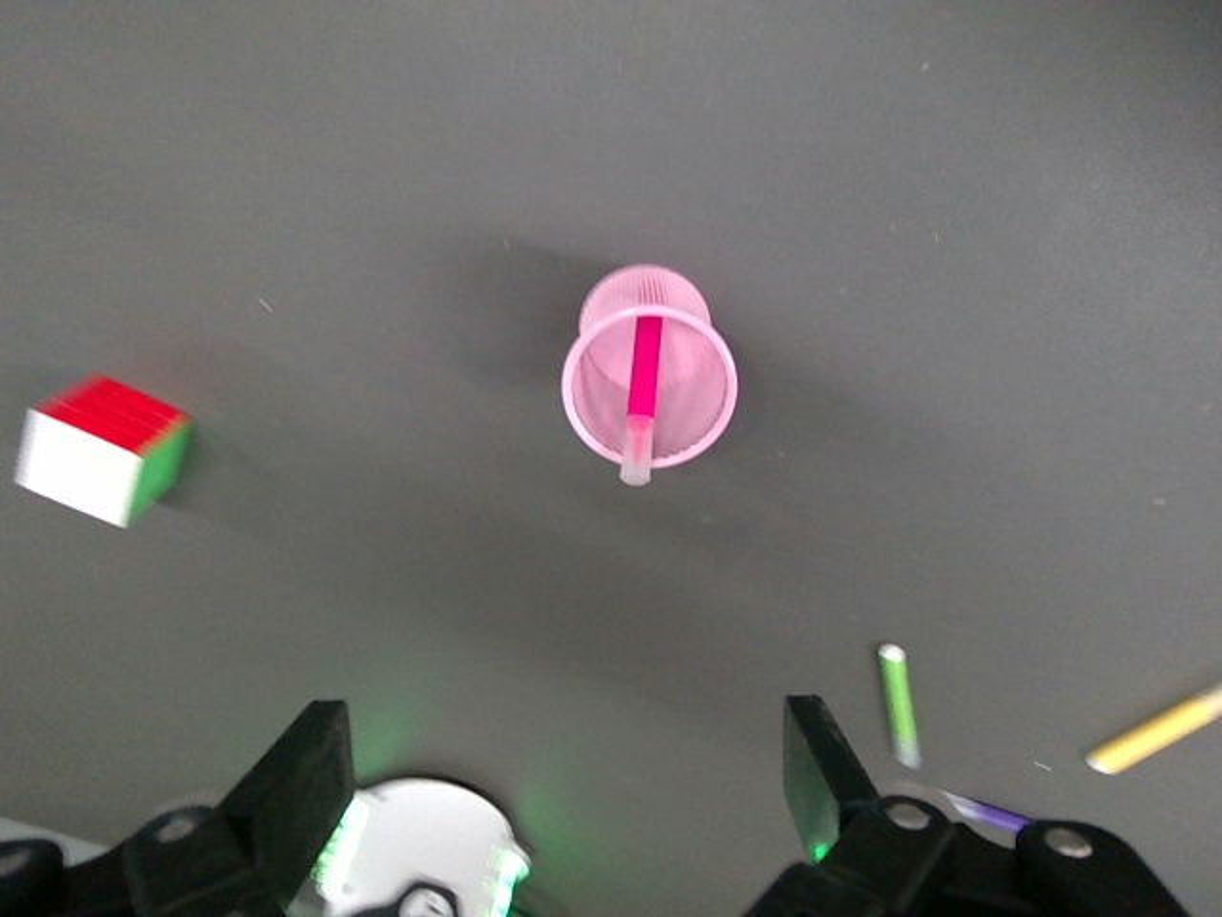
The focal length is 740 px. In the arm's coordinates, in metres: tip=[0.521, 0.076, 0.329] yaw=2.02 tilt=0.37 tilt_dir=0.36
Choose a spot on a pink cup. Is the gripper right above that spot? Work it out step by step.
Pink cup: at (697, 377)
Where the gripper would land: (615, 335)
Gap right in the picture ≈ 0.049 m
Gap up in the picture ≈ -0.017 m
Picture right, in the arm's axes = (cos(yaw), sin(yaw)) = (cos(2.02), sin(2.02)) = (-0.434, 0.901)
Picture up, in the arm's axes = (-sin(yaw), cos(yaw)) = (-0.901, -0.434)
Move = gap right × picture right + gap up × picture up = 0.049 × (-0.434, 0.901) + (-0.017) × (-0.901, -0.434) = (-0.006, 0.052) m
Target = tip + move = (0.521, 0.076) + (-0.006, 0.052) = (0.515, 0.128) m
Distance to move = √((-0.006)² + 0.052²) = 0.052 m
Lined up (within 0.02 m)? 0.052 ≥ 0.02, so no
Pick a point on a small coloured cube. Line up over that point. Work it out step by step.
Small coloured cube: at (104, 447)
Where the gripper would land: (615, 335)
Gap right in the picture ≈ -0.308 m
Gap up in the picture ≈ -0.051 m
Picture right, in the arm's axes = (cos(yaw), sin(yaw)) = (cos(2.02), sin(2.02)) = (-0.434, 0.901)
Picture up, in the arm's axes = (-sin(yaw), cos(yaw)) = (-0.901, -0.434)
Move = gap right × picture right + gap up × picture up = -0.308 × (-0.434, 0.901) + (-0.051) × (-0.901, -0.434) = (0.180, -0.255) m
Target = tip + move = (0.521, 0.076) + (0.180, -0.255) = (0.701, -0.179) m
Distance to move = √(0.180² + (-0.255)²) = 0.312 m
Lined up before the move (within 0.02 m)? 0.312 ≥ 0.02, so no
